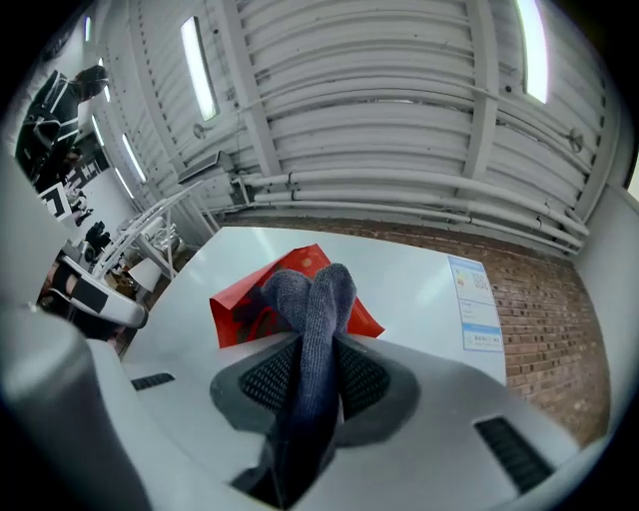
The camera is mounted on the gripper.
which one closer to camera, the red sheet located at <241, 310> or the spot at <386, 273>?
=> The red sheet located at <241, 310>.
How far is the spot at <386, 273> away from the red sheet located at <241, 310> (centimetres)?
=> 16.4 cm.
Which is closer to the camera if you compare the spot at <400, 234> and the cloth located at <315, 290>?
=> The cloth located at <315, 290>.
Could you estimate how far the spot at <187, 198> is from the camera (centimetres)?
=> 82.5 cm.
Which is the closer of the two, the spot at <414, 340> or the spot at <195, 157>?
=> The spot at <414, 340>.
How much distance separates the camera from the spot at <337, 185> (centimetres)?
=> 130.0 cm.
